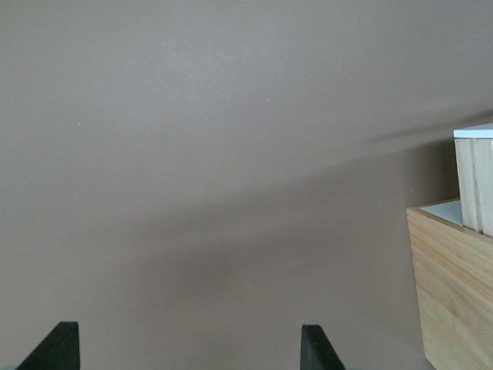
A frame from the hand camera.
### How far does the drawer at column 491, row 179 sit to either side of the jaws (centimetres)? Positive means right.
30.5

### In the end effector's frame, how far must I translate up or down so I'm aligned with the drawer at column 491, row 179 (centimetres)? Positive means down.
-5.2

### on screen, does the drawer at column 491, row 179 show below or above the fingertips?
above

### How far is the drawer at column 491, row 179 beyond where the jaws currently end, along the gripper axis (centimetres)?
24.2

